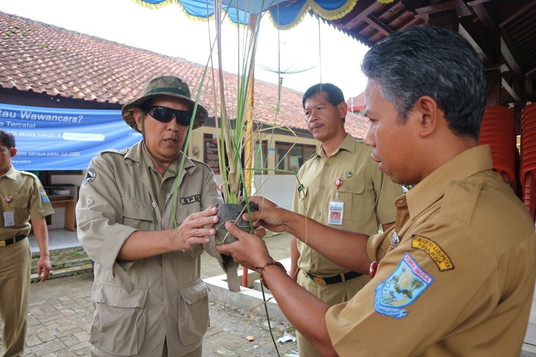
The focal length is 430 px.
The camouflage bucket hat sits one hundred forty-four centimetres from the camera.
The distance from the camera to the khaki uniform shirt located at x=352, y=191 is one hundred ninety centimetres.
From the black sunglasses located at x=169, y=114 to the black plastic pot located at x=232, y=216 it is forty-six centimetres.
